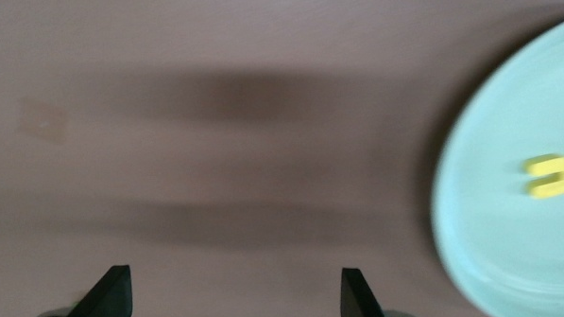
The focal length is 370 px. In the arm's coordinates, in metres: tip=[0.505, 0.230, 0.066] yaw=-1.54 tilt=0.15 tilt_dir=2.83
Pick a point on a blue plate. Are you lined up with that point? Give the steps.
Blue plate: pixel (498, 234)
Spot straight below the gripper: (252, 209)
Gap right in the image ≈ 0.153 m
Gap up in the image ≈ -0.012 m
Image right, in the arm's axes = (cos(yaw), sin(yaw)) = (cos(-1.54), sin(-1.54)) = (0.031, -1.000)
Image up, in the arm's axes = (-sin(yaw), cos(yaw)) = (1.000, 0.031)
Move = gap right × image right + gap up × image up = 0.153 × (0.031, -1.000) + (-0.012) × (1.000, 0.031) = (-0.007, -0.153) m
Target = tip + move = (0.505, 0.230) + (-0.007, -0.153) = (0.498, 0.077) m
Length of the move = √((-0.007)² + (-0.153)²) = 0.153 m
Lined up (within 0.02 m)? 0.153 ≥ 0.02, so no
